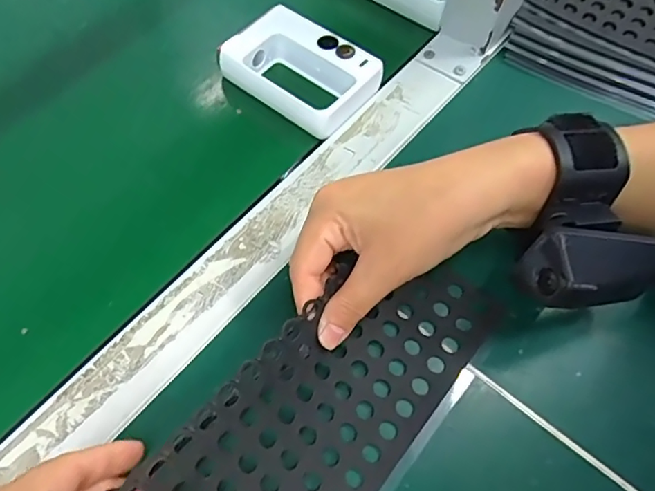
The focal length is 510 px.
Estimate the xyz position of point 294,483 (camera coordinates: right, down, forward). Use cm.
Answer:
(-1.6, 11.1, 23.9)

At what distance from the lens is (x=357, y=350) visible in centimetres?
27.1

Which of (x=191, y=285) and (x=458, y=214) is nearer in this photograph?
(x=458, y=214)

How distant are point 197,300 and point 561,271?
181mm

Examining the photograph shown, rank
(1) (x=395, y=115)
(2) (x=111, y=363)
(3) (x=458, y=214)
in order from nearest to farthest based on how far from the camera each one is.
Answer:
(3) (x=458, y=214), (2) (x=111, y=363), (1) (x=395, y=115)

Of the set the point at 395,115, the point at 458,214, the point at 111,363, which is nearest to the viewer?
the point at 458,214

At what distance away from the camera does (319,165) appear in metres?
0.33

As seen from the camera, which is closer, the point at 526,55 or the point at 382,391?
the point at 382,391

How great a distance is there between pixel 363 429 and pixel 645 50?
12.10 inches

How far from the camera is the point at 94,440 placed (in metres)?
0.24

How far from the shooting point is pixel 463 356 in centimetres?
27.8

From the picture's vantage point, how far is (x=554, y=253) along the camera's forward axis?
0.765 feet

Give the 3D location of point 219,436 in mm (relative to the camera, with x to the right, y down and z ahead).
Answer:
(-49, 86, 227)

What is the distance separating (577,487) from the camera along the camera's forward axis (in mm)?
254

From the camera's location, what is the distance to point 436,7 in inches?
14.90

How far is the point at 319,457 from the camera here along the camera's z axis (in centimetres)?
24.5

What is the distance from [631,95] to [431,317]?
8.25 inches

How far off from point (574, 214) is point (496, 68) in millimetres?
168

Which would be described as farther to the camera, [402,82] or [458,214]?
[402,82]

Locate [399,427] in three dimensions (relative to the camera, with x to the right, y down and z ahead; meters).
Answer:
(0.034, 0.090, 0.258)

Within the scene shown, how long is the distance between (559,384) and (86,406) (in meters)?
0.24

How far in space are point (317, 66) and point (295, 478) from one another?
0.26 m

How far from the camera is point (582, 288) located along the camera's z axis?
0.746 ft
